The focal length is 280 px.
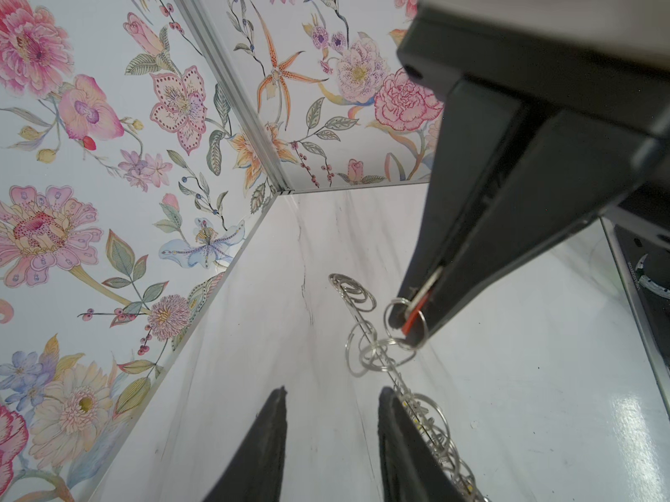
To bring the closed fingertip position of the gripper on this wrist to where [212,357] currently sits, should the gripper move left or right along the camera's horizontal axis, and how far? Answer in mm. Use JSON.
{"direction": "left", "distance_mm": 232}

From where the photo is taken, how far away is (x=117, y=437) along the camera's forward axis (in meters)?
0.512

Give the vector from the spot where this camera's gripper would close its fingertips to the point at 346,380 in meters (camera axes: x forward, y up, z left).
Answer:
(0.329, -0.131, -0.019)

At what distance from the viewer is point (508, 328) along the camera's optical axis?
15.55 inches

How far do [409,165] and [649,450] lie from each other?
598 mm

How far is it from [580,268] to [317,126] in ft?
1.990

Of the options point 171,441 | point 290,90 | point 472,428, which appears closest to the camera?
point 472,428

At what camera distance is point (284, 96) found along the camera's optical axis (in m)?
0.695

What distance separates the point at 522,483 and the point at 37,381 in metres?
0.660

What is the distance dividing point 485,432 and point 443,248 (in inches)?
13.50

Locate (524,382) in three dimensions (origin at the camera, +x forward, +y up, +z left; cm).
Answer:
(35.0, -15.0, -23.1)

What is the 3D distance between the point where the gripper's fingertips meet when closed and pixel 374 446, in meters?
0.324

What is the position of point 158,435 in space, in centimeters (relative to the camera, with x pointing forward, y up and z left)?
(47.0, -28.6, 29.3)

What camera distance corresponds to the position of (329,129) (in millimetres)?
722

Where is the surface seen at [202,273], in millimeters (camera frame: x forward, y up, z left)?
(682, -51, 322)

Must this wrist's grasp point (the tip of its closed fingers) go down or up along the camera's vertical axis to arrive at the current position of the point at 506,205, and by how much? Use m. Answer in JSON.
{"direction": "up", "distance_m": 0.060}

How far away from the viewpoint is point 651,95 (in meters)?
0.056

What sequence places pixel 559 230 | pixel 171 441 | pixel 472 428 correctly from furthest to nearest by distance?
pixel 171 441 > pixel 472 428 > pixel 559 230

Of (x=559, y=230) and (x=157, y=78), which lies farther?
(x=157, y=78)

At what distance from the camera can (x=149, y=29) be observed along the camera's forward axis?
1.794 ft

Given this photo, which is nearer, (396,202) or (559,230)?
(559,230)

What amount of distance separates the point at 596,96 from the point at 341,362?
1.417 feet

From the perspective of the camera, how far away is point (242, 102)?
28.73 inches

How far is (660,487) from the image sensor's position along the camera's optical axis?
0.874 feet

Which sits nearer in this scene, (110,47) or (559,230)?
(559,230)

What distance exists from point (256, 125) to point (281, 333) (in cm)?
54.3

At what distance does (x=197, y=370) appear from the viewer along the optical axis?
0.529m
